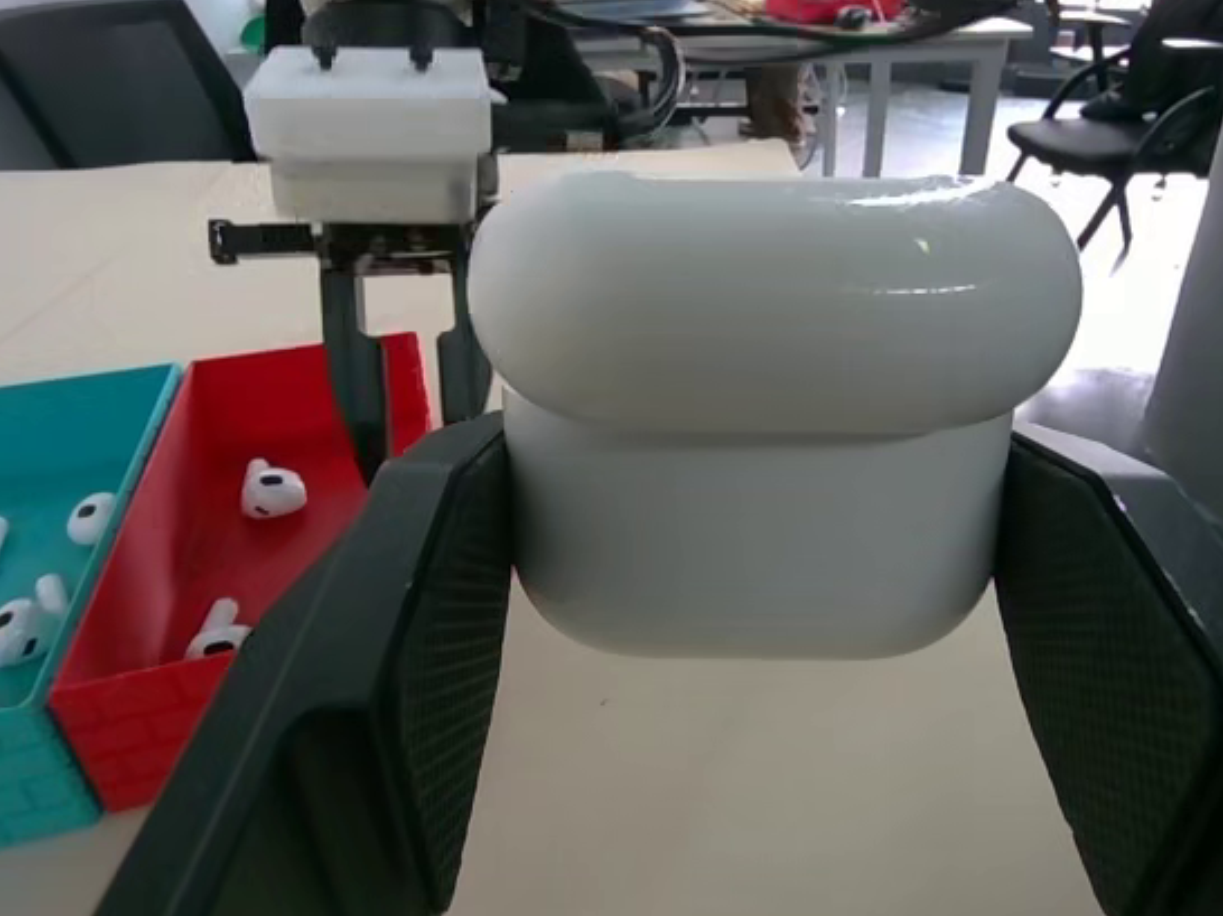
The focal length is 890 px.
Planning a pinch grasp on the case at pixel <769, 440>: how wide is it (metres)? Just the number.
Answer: 0.049
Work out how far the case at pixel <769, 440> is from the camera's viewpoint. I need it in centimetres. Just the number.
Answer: 8.0
